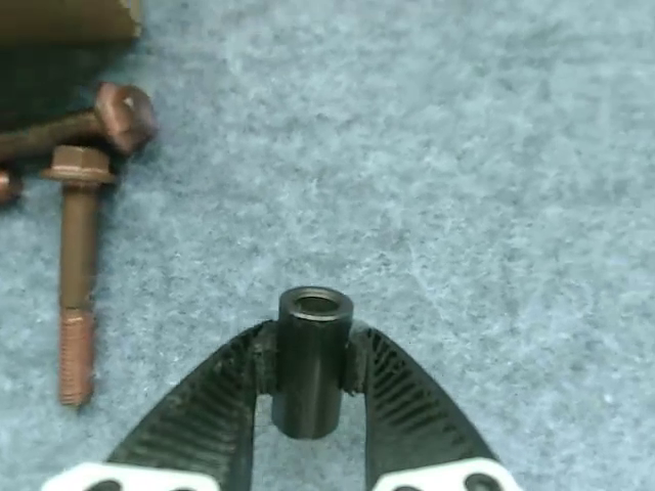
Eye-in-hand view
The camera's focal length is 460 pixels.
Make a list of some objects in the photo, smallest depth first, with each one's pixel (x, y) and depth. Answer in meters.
1. copper hex bolt: [81, 171], 0.126 m
2. copper hex bolt: [123, 116], 0.127 m
3. copper hex bolt: [10, 185], 0.136 m

